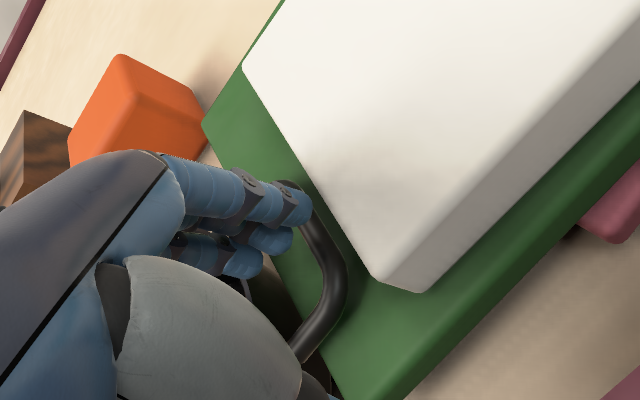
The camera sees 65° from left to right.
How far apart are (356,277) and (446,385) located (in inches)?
2.08

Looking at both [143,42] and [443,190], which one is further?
[143,42]

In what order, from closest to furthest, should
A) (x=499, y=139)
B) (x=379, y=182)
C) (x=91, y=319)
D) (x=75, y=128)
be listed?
(x=91, y=319), (x=499, y=139), (x=379, y=182), (x=75, y=128)

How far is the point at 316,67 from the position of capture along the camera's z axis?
203 millimetres

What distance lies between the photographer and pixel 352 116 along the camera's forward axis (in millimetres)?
179

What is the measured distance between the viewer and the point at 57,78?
2.649 feet

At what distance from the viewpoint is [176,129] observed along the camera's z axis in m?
0.357

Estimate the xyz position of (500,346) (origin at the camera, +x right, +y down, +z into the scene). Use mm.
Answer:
(65, 52, 179)

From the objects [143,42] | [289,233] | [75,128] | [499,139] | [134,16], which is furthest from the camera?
[134,16]

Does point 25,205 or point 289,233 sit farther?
point 289,233

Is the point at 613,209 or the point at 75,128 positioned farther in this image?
the point at 75,128

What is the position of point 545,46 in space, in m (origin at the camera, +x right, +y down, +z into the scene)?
(0.060, -0.041, 0.133)

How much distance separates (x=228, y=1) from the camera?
434 mm

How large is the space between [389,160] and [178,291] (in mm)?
96

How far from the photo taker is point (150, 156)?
0.114 m

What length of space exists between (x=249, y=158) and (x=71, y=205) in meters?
0.188

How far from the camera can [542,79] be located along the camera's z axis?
0.130 metres

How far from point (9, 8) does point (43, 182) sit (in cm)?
212.8

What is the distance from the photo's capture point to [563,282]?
17.1 centimetres

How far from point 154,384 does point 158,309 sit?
1.1 cm

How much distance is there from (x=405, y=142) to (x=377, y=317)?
0.211 ft

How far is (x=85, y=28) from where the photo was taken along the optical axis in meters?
0.777

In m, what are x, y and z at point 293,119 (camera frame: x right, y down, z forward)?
(-0.011, -0.033, 0.204)
